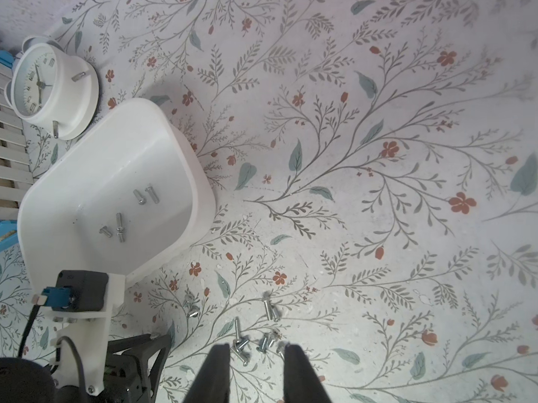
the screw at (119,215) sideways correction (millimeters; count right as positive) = -188
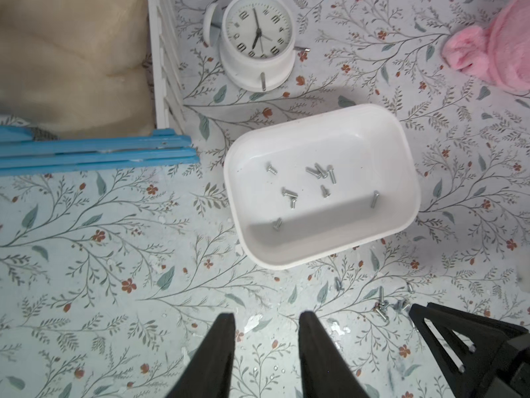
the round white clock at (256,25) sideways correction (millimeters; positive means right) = -21
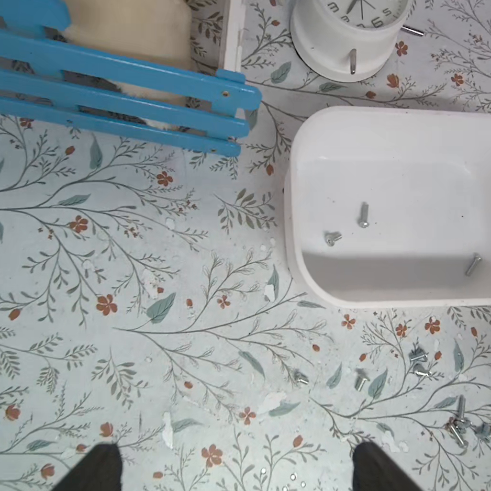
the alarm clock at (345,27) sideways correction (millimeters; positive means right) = +94
